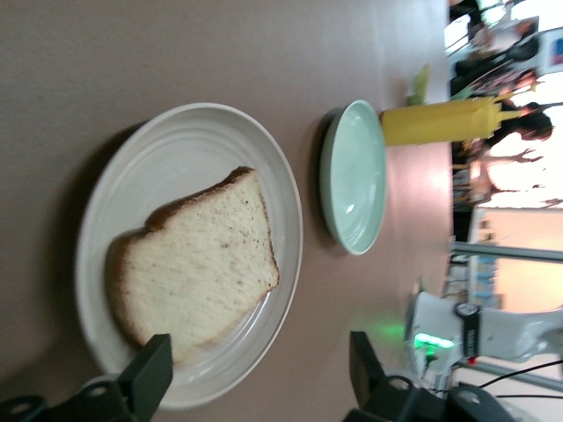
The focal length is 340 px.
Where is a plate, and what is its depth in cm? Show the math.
Pixel: (353, 154)
Opposite edges: (350, 104), (356, 254)
Span in pixels = √((356 - 350)² + (254 - 104)²) = 150 px
Actual span ≈ 19.6 cm
Distance = focal length × actual span / span in pixels = 340 × 19.6 / 150 = 44.4 cm
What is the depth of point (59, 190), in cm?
17.2
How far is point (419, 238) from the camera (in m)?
0.925
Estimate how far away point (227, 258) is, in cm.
25.8
